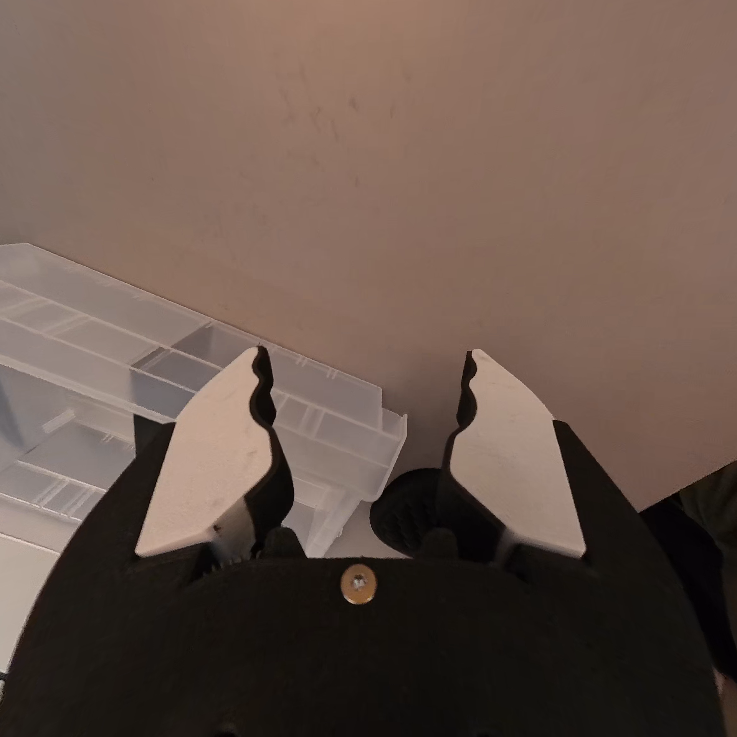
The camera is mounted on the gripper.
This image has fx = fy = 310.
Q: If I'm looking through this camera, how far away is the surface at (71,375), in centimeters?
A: It's about 13.6 centimeters away.
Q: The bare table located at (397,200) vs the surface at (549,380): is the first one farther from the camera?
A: No.
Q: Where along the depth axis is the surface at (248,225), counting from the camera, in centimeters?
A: About 18.4 centimeters from the camera.
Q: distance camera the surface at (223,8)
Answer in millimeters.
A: It's 135 millimeters away.
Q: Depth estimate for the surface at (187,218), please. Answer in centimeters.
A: Somewhere near 18.7 centimeters.
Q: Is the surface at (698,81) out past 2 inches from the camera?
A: Yes.
